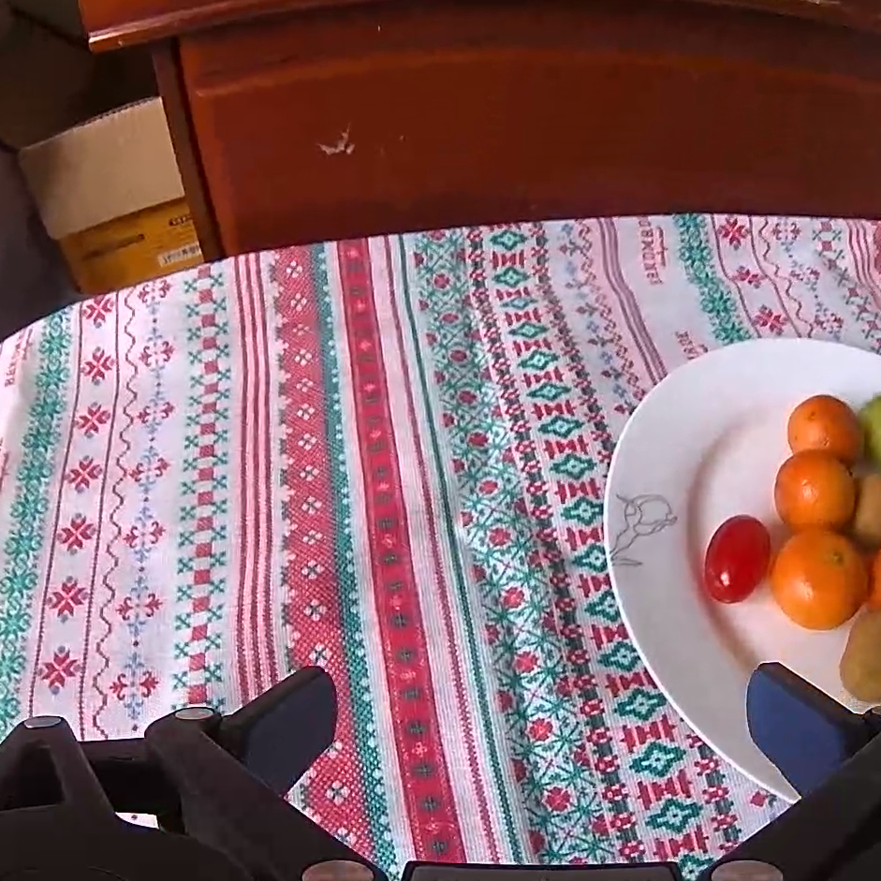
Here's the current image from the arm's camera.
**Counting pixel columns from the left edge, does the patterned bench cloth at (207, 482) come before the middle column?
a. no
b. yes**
b.

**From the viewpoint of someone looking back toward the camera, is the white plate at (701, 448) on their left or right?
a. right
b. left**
b.

